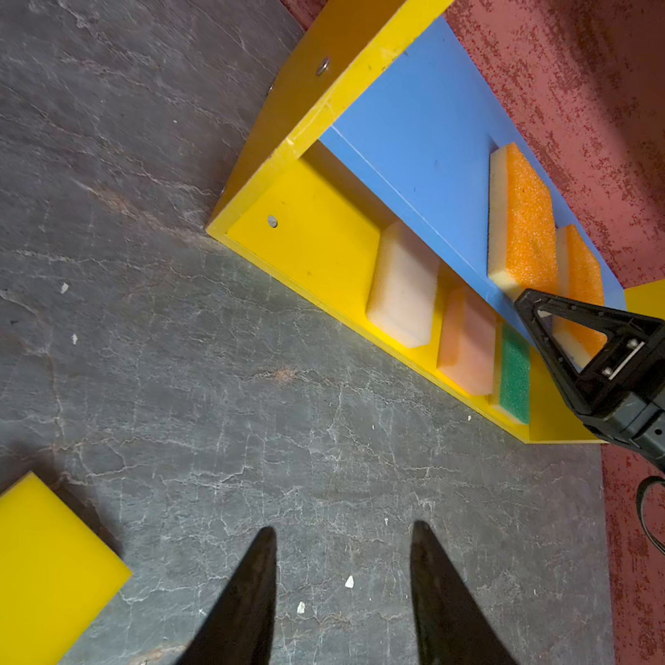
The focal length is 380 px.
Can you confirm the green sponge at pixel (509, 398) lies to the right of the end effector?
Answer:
yes
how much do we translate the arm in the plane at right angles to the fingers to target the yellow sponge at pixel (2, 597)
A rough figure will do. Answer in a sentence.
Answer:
Relative to where the gripper currently aims, the yellow sponge at pixel (2, 597) lies 15 cm to the left and 8 cm down.
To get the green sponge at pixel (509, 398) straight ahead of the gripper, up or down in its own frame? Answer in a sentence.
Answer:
In the gripper's frame, the vertical direction toward the green sponge at pixel (509, 398) is down.
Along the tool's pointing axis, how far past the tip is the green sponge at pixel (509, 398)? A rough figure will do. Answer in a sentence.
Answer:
The approach depth from the fingertips to the green sponge at pixel (509, 398) is about 33 cm.
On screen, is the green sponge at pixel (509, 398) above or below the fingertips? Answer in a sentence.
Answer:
The green sponge at pixel (509, 398) appears above the fingertips in the 2D image.
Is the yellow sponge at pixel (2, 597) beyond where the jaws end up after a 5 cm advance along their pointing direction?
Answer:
no
